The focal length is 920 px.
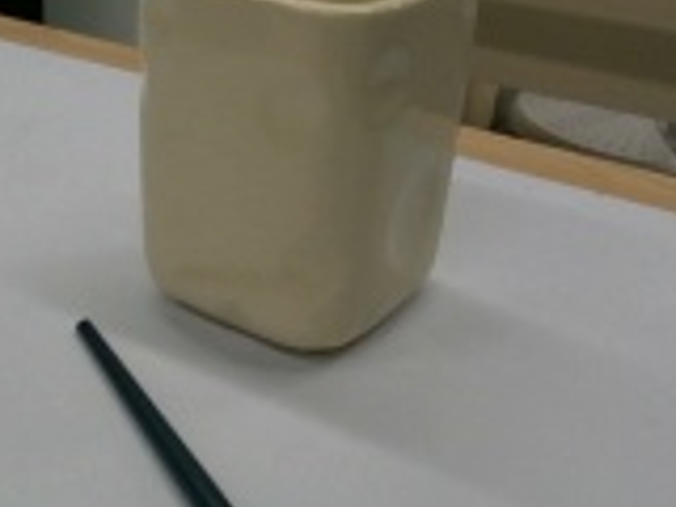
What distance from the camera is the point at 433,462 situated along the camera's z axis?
0.792 feet

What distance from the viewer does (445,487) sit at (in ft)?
0.765

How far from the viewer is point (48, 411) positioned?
243 mm

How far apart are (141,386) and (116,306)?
0.147 ft

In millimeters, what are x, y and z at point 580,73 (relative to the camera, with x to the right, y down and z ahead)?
(366, -273, 1452)

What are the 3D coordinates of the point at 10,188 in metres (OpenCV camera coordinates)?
(-0.135, -0.027, 0.367)

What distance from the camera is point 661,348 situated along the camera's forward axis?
0.991 feet

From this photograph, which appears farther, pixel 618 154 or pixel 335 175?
pixel 618 154

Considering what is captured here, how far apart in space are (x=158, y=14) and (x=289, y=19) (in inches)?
1.74

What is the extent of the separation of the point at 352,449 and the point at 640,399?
9.0cm

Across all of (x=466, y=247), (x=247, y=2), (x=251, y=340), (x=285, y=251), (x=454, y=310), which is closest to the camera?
(x=247, y=2)

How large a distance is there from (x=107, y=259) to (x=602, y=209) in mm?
206

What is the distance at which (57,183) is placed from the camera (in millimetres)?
374

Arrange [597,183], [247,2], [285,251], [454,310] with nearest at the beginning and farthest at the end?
1. [247,2]
2. [285,251]
3. [454,310]
4. [597,183]

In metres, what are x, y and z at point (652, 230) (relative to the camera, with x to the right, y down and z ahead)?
(0.124, -0.009, 0.381)

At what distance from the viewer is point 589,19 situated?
1412 mm

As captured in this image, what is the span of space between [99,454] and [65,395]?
0.028 meters

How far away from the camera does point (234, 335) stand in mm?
285

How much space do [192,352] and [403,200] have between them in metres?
0.078

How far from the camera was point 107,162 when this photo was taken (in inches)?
15.69

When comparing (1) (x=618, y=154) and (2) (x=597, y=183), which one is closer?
(2) (x=597, y=183)

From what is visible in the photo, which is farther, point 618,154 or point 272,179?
point 618,154

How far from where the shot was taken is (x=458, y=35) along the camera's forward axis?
26.7 centimetres
